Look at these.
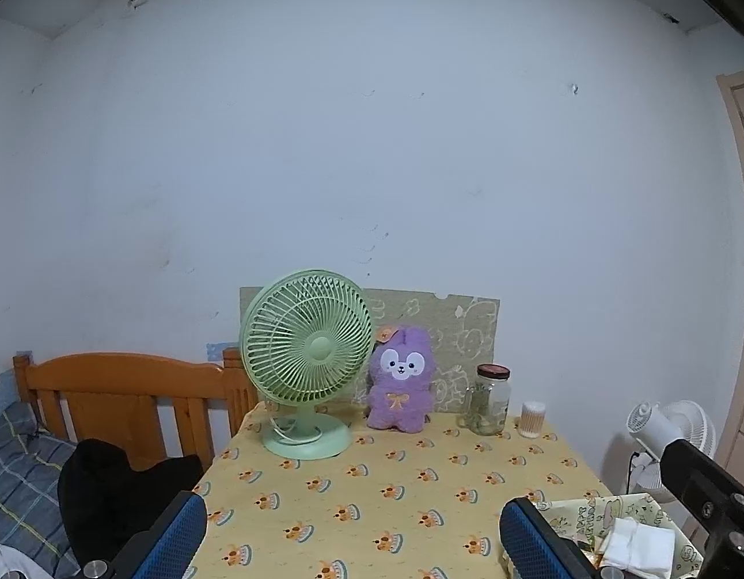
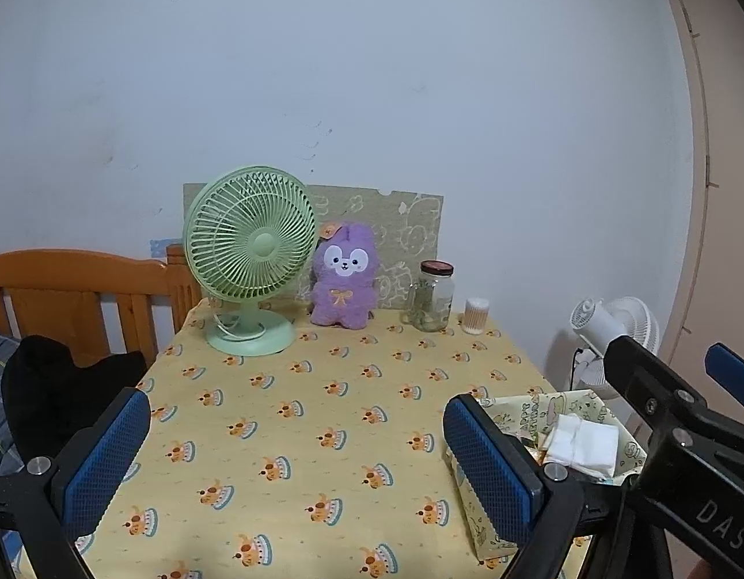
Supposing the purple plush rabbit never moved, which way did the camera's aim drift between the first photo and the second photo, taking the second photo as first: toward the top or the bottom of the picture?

The top

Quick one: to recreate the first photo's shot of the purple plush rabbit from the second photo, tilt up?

Yes

